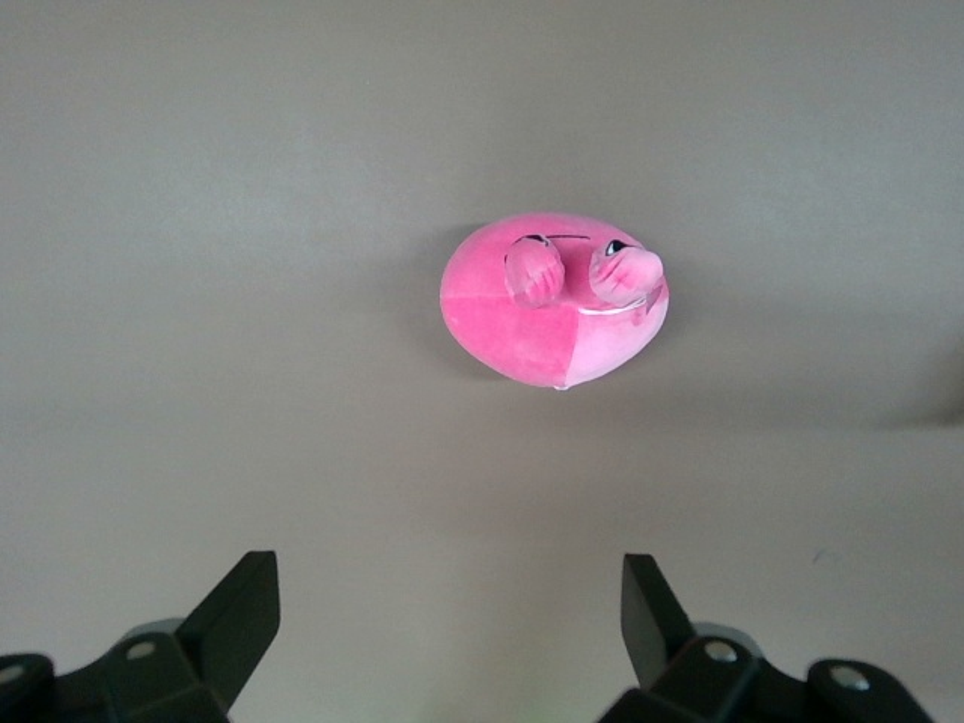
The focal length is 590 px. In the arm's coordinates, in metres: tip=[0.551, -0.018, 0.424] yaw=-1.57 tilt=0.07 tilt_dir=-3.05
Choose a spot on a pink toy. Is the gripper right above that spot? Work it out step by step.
Pink toy: at (553, 297)
Where the gripper would land: (473, 363)
Gap right in the picture ~ 0.058 m
Gap up in the picture ~ 0.072 m
Picture right, in the arm's axes = (cos(yaw), sin(yaw)) = (cos(-1.57), sin(-1.57)) = (0.001, -1.000)
Picture up, in the arm's axes = (-sin(yaw), cos(yaw)) = (1.000, 0.001)
Move = gap right * picture right + gap up * picture up = 0.058 * (0.001, -1.000) + 0.072 * (1.000, 0.001) = (0.072, -0.058) m
Target = tip + move = (0.551, -0.018) + (0.072, -0.058) = (0.623, -0.076) m
Length of the move = sqrt(0.072**2 + (-0.058)**2) = 0.092 m
Lined up (within 0.02 m)? 0.092 >= 0.02, so no
